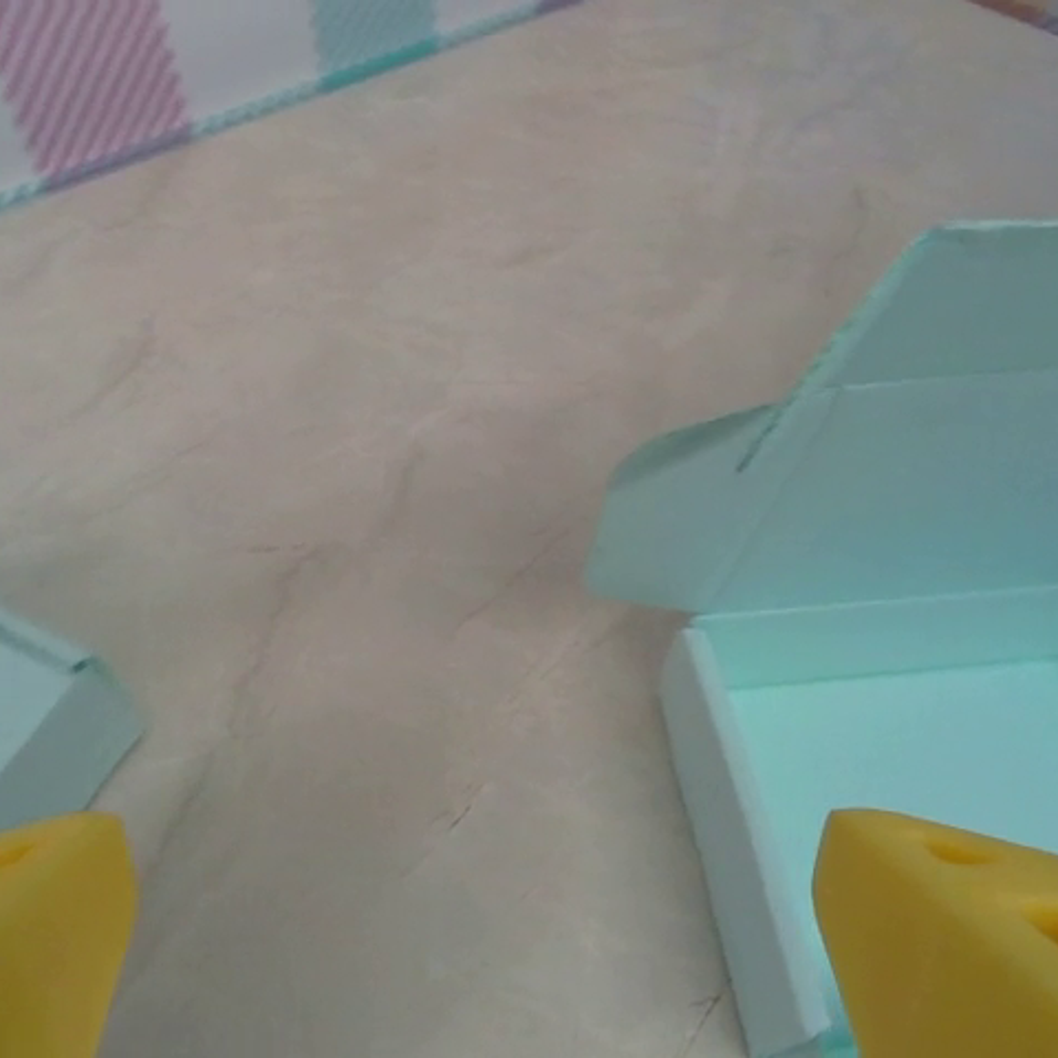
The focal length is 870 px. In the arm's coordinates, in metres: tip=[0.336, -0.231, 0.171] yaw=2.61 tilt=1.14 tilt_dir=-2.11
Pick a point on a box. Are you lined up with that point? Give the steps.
Box: pixel (942, 739)
Spot straight below the gripper: below the image
Gap right in the image ≈ 0.145 m
Gap up in the image ≈ 0.083 m
Image right, in the arm's axes = (cos(yaw), sin(yaw)) = (cos(2.61), sin(2.61)) = (-0.862, 0.507)
Image up, in the arm's axes = (-sin(yaw), cos(yaw)) = (-0.507, -0.862)
Move = gap right × image right + gap up × image up = 0.145 × (-0.862, 0.507) + 0.083 × (-0.507, -0.862) = (-0.167, 0.002) m
Target = tip + move = (0.336, -0.231) + (-0.167, 0.002) = (0.169, -0.229) m
Distance to move = √((-0.167)² + 0.002²) = 0.167 m
Lined up (within 0.02 m)? 0.167 ≥ 0.02, so no
